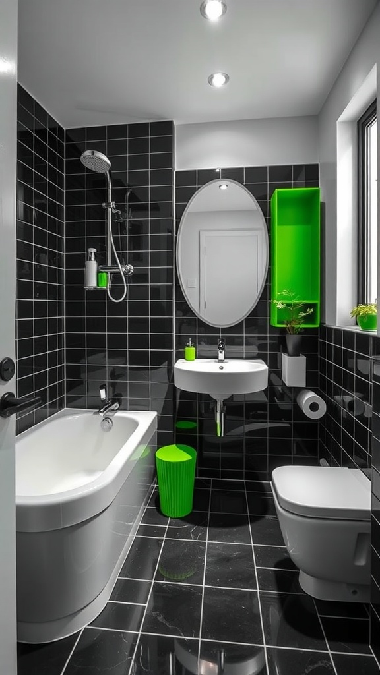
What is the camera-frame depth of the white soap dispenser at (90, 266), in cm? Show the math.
Opposite edges: (92, 247), (90, 289)
Actual size across the view ≈ 25.7 cm
Size in the image = sqrt((92 - 90)^2 + (289 - 247)^2) = 42 px
Focal length ≈ 380 px
Depth = focal length * actual size / size in the image = 380 * 25.7 / 42 = 232.5 cm
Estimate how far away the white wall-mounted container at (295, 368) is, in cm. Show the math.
Opposite edges: (293, 356), (293, 387)
Actual size across the view ≈ 19.1 cm
Size in the image = 387 - 356 = 31 px
Depth = focal length * actual size / size in the image = 380 * 19.1 / 31 = 234.1 cm
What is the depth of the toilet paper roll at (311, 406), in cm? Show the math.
Opposite edges: (299, 392), (323, 416)
Actual size across the view ≈ 19.6 cm
Size in the image = sqrt((323 - 299)^2 + (416 - 392)^2) = 34 px
Depth = focal length * actual size / size in the image = 380 * 19.6 / 34 = 219.1 cm
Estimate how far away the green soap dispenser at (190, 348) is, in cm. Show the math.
Opposite edges: (190, 338), (190, 361)
Actual size across the view ≈ 15.1 cm
Size in the image = 361 - 338 = 23 px
Depth = focal length * actual size / size in the image = 380 * 15.1 / 23 = 249.5 cm
